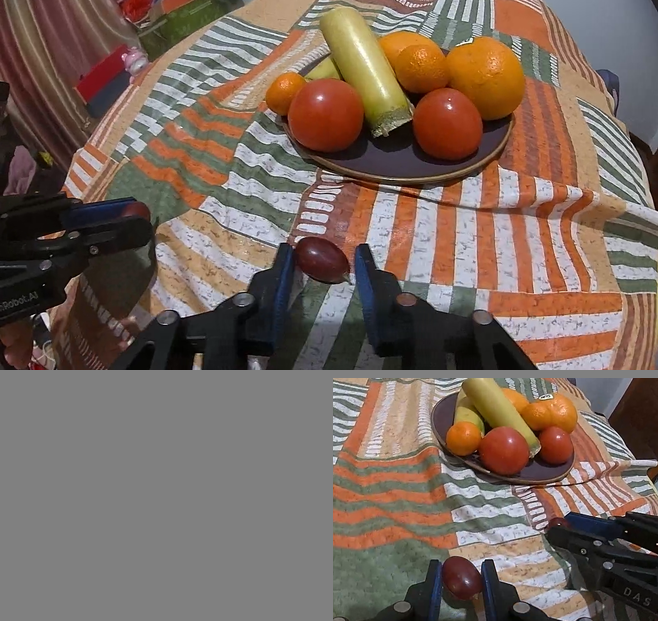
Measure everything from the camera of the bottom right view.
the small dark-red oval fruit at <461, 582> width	0.03 metres
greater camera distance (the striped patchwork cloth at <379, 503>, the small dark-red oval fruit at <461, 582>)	the striped patchwork cloth
